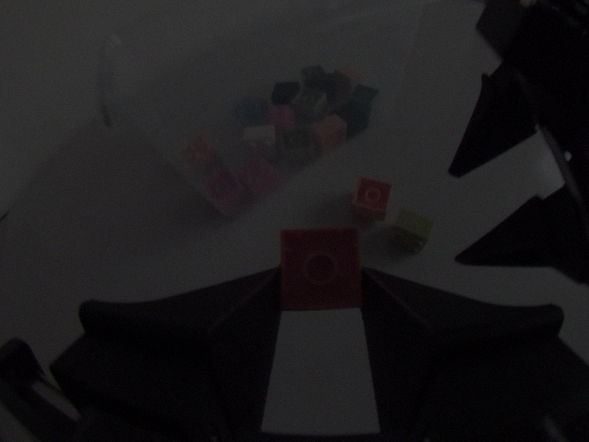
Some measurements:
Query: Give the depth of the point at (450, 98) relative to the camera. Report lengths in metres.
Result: 0.314 m
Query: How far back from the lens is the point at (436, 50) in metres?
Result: 0.376 m
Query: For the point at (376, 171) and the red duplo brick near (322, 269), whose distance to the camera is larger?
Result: the point at (376, 171)
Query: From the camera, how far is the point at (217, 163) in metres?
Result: 0.200 m
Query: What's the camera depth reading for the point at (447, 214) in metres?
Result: 0.242 m
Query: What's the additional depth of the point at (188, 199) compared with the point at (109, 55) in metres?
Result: 0.115 m
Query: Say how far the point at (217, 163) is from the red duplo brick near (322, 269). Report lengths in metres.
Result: 0.132 m
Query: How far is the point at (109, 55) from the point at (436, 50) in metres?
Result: 0.488 m
